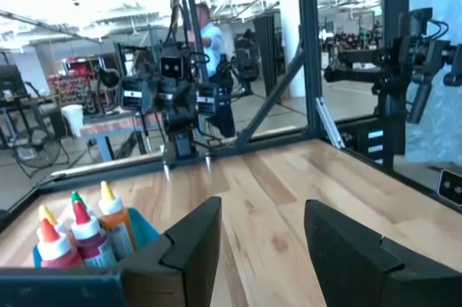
- How far is the small bottle at (92, 242) laterally from where the fingertips are?
- Close to 18.0 centimeters left.
- Is the red bottle at (58, 253) left or right of the robot hand?
- Pretty sure it's left.
- Approach-axis distance from fingertips to the small bottle at (92, 242), please.
- 17.7 centimeters ahead.
- Find the depth of the red bottle at (58, 253).
- 29.3 centimeters, roughly.
- Using the camera on my hand, how far up or down is the small bottle at (92, 242) from where I point?
- Around 14.0 centimeters down, I think.
